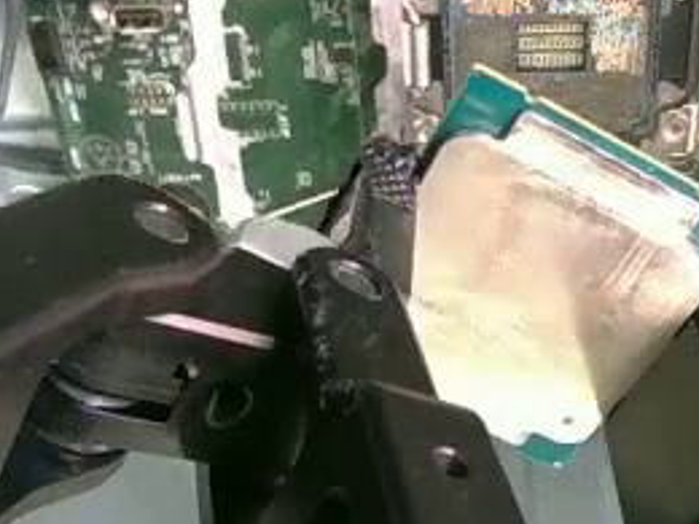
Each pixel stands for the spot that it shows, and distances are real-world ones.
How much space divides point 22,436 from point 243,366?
2.1cm

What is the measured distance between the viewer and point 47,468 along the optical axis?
99 millimetres

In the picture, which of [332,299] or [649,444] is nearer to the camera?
[332,299]

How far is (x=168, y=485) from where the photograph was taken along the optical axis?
0.292 m

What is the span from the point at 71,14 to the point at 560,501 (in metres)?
0.186

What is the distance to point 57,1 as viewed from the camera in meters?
0.304

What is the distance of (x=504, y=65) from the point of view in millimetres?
293

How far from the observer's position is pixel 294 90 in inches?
12.17

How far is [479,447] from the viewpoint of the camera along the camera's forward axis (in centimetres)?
9.0

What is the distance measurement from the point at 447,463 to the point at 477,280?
61 mm

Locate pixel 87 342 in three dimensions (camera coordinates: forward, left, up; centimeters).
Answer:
(10.1, 2.4, -0.8)

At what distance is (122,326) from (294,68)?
0.705ft

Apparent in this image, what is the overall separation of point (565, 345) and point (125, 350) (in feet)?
0.229

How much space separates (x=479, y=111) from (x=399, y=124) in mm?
167

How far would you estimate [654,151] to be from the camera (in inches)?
11.87

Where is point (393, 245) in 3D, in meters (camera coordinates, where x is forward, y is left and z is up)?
(0.133, -0.006, 0.002)

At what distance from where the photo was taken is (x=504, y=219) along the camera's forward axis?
140 mm

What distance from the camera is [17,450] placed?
0.327ft

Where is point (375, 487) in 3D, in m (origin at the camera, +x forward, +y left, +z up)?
(0.082, -0.002, -0.017)
